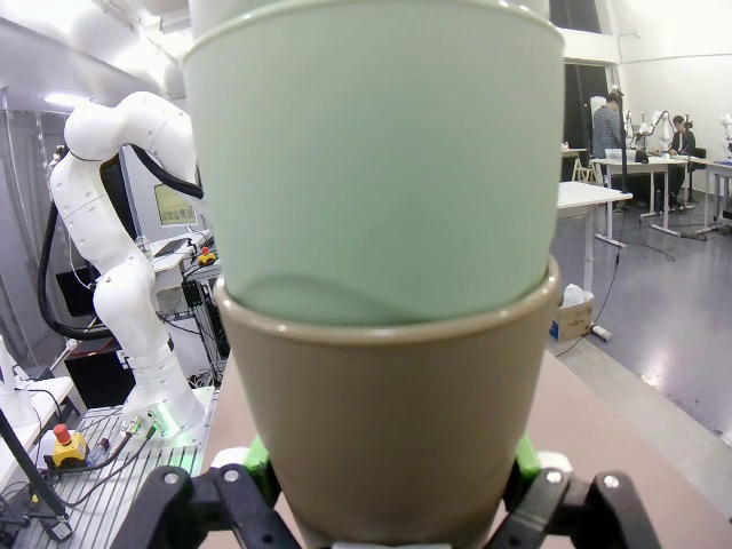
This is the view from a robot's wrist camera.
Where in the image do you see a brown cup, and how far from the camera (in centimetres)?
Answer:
400,424, 7.2 centimetres
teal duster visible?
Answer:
no
